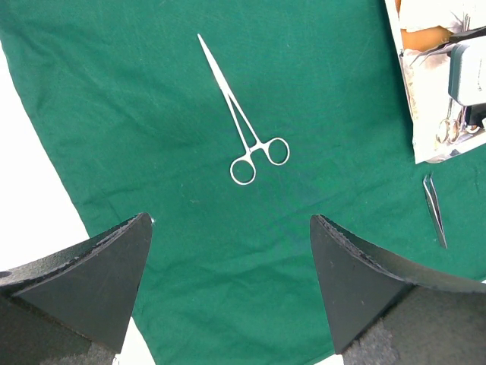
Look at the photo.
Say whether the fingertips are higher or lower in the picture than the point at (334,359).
Higher
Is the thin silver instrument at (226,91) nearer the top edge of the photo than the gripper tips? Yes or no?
Yes
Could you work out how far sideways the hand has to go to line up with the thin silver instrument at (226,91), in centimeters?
Left by 1.3 centimeters
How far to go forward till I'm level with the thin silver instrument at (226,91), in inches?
7.4 inches
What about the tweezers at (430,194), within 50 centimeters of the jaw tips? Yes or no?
Yes
